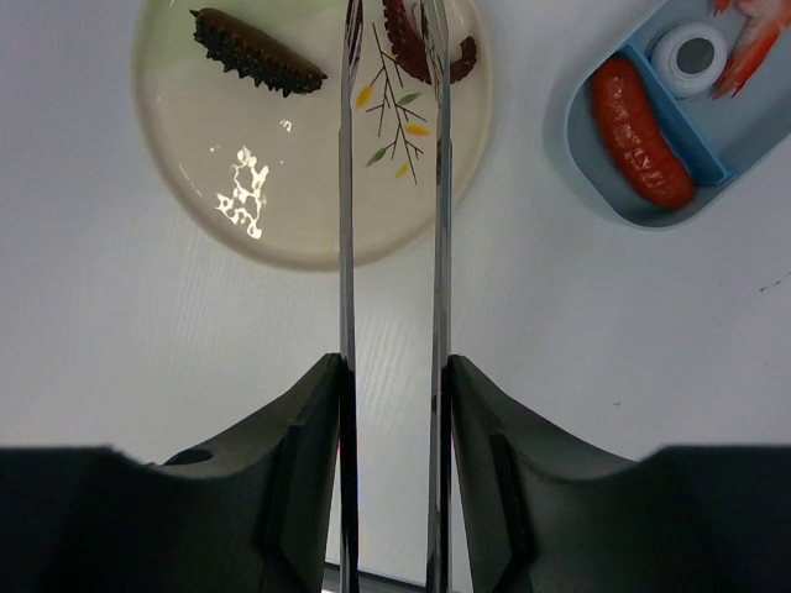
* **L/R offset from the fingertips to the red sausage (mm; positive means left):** -136
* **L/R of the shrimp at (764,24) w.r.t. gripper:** right
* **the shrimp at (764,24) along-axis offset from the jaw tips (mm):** 210
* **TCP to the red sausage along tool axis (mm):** 158
